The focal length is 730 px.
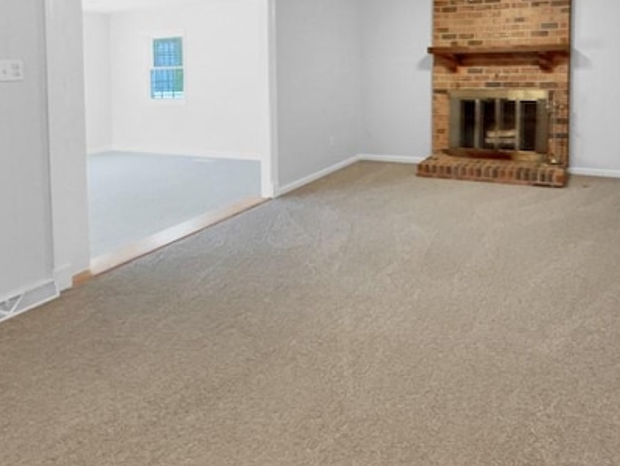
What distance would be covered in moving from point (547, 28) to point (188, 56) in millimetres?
4796

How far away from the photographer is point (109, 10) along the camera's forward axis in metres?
10.2

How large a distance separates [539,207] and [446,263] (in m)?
1.98

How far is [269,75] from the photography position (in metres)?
6.37

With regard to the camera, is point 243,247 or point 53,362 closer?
point 53,362

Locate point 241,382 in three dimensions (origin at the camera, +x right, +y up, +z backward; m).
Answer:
(-0.27, -0.58, -2.81)

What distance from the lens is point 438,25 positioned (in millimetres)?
8105

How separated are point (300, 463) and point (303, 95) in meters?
5.28

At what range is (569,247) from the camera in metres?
4.83

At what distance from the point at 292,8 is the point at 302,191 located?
1.68 m

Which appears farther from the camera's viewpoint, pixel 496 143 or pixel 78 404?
pixel 496 143

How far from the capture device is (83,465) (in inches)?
86.6

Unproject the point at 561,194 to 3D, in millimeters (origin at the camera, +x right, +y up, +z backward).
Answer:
(2203, 334, -6700)

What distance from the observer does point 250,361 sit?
3.02m

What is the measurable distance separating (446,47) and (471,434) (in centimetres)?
624

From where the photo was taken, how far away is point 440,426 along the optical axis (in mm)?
2498

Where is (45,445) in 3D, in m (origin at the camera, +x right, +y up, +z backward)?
(-0.86, -0.69, -2.31)

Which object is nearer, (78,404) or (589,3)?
(78,404)

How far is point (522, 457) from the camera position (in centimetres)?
231

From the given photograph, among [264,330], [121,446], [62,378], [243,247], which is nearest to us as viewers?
[121,446]

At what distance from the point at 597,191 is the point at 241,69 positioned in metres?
4.92

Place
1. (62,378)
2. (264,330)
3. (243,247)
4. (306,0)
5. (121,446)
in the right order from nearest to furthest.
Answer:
(121,446) → (62,378) → (264,330) → (243,247) → (306,0)

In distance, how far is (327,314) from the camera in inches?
142
